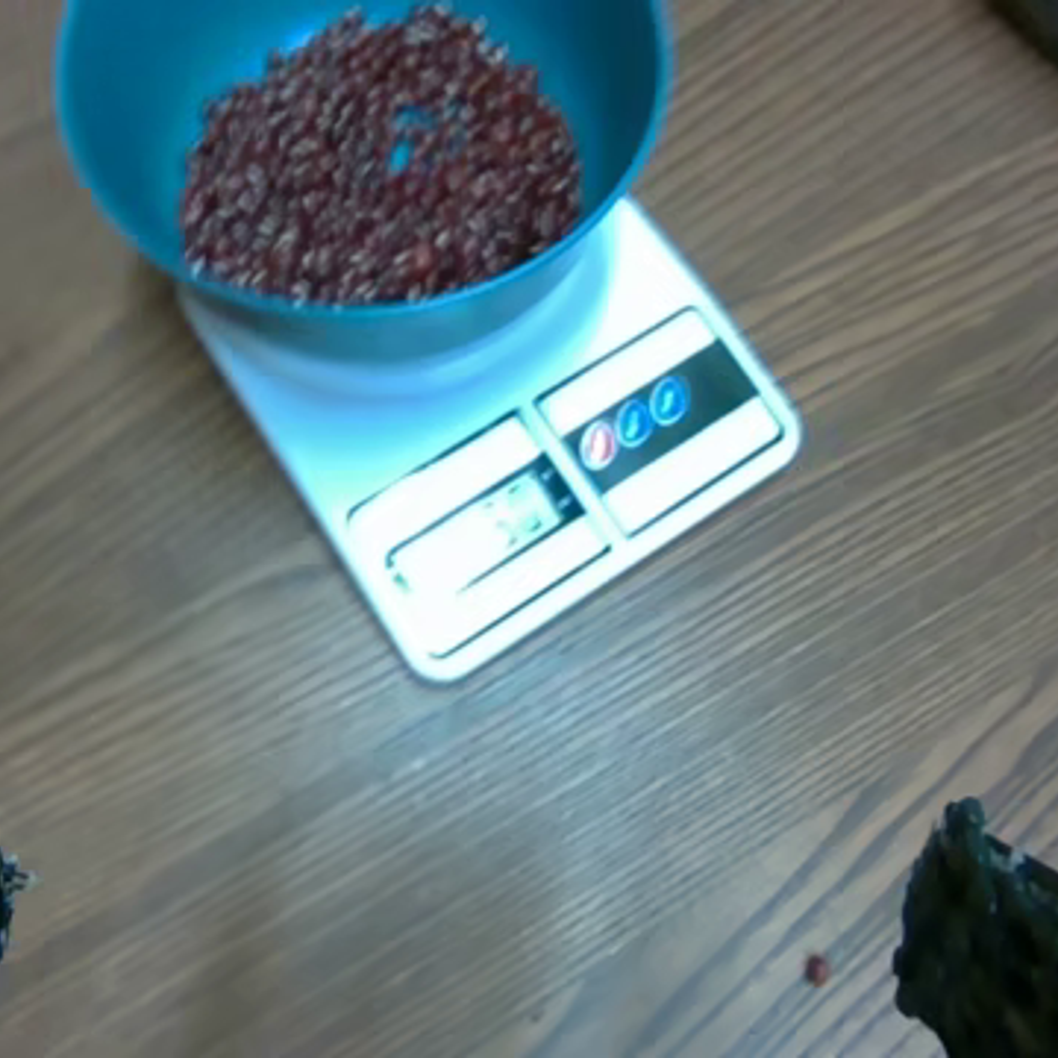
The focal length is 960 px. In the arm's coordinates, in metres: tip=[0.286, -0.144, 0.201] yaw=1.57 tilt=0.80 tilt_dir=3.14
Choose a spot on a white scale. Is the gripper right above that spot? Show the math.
White scale: at (504, 465)
Where the gripper would land: (461, 868)
Offset right in the image ~ 0.012 m
Offset up in the image ~ 0.124 m
Image right, in the arm's axes = (cos(yaw), sin(yaw)) = (cos(1.57), sin(1.57)) = (0.001, 1.000)
Image up, in the arm's axes = (-sin(yaw), cos(yaw)) = (-1.000, 0.001)
Move = offset right * image right + offset up * image up = 0.012 * (0.001, 1.000) + 0.124 * (-1.000, 0.001) = (-0.124, 0.012) m
Target = tip + move = (0.286, -0.144) + (-0.124, 0.012) = (0.162, -0.132) m
Length of the move = sqrt((-0.124)**2 + 0.012**2) = 0.125 m
Lined up (within 0.02 m)? 0.125 >= 0.02, so no
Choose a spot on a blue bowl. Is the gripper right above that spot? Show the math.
Blue bowl: at (157, 54)
Where the gripper would land: (461, 868)
Offset right in the image ~ -0.098 m
Offset up in the image ~ 0.239 m
Image right, in the arm's axes = (cos(yaw), sin(yaw)) = (cos(1.57), sin(1.57)) = (0.001, 1.000)
Image up, in the arm's axes = (-sin(yaw), cos(yaw)) = (-1.000, 0.001)
Move = offset right * image right + offset up * image up = -0.098 * (0.001, 1.000) + 0.239 * (-1.000, 0.001) = (-0.239, -0.098) m
Target = tip + move = (0.286, -0.144) + (-0.239, -0.098) = (0.047, -0.242) m
Length of the move = sqrt((-0.239)**2 + (-0.098)**2) = 0.258 m
Lined up (within 0.02 m)? 0.258 >= 0.02, so no
